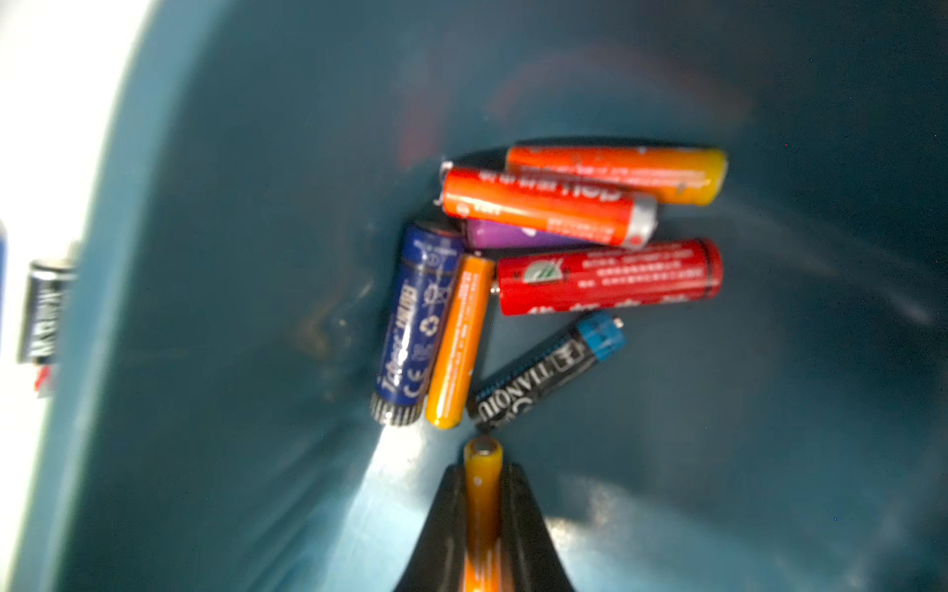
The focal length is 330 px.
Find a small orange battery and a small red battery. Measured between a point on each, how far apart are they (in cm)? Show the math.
Small orange battery: at (683, 173), depth ≈ 6.4 cm
Small red battery: at (673, 272), depth ≈ 6.9 cm
Offset across the image ≈ 1.7 cm
Depth offset = 6.9 - 6.4 = 0.5 cm
Total distance = sqrt(offset across the image^2 + depth offset^2) = sqrt(1.7^2 + 0.5^2) = 1.8 cm
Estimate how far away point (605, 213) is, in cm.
6.5
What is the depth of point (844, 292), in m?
0.07
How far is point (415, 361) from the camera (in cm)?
7.7
